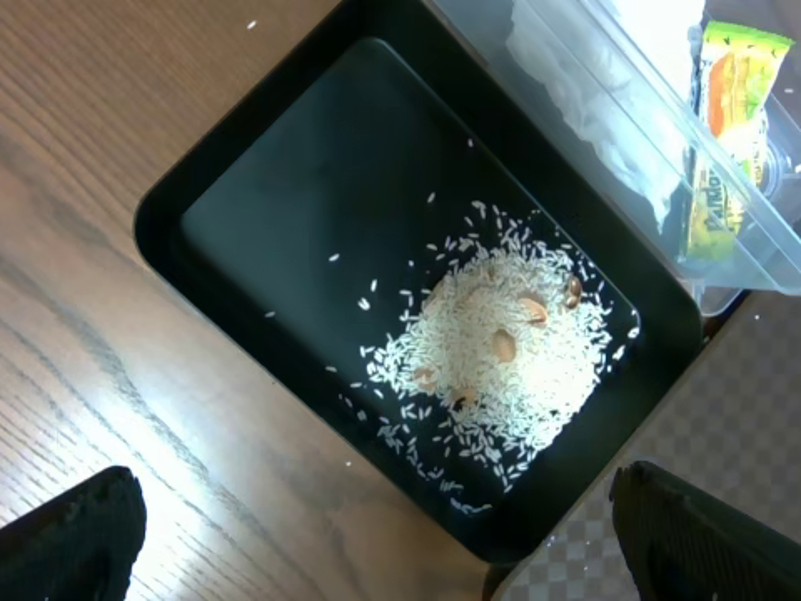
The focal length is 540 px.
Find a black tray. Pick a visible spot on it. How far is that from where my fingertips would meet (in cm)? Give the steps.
Where the fingertips would meet: pixel (369, 494), depth ≈ 9.5 cm
Black tray: pixel (306, 182), depth ≈ 30.2 cm
Forward = object depth - fingertip depth = 30.2 - 9.5 = 20.7 cm
Right of the fingertips ≈ -3.7 cm
Down from the fingertips ≈ -10.0 cm
Straight-line distance = sqrt(forward^2 + right^2 + down^2) = sqrt(20.7^2 + (-3.7)^2 + (-10.0)^2) = 23.3 cm
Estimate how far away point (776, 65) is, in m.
0.309
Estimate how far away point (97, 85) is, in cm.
28.1
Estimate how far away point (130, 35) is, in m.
0.283
